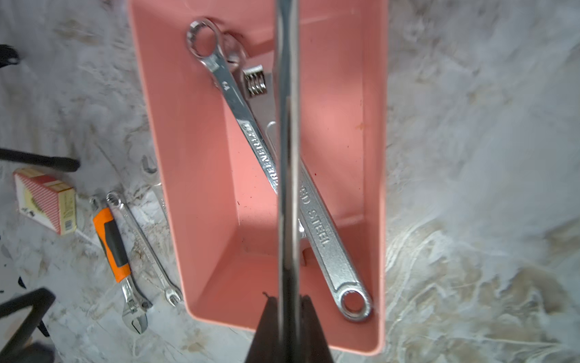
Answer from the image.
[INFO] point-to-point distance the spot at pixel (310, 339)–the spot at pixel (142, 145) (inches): 12
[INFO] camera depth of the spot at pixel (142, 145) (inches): 11
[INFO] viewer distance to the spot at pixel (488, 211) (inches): 7
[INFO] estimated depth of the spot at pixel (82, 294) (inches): 15
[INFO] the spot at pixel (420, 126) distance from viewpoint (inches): 7
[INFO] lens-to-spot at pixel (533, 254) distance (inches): 7
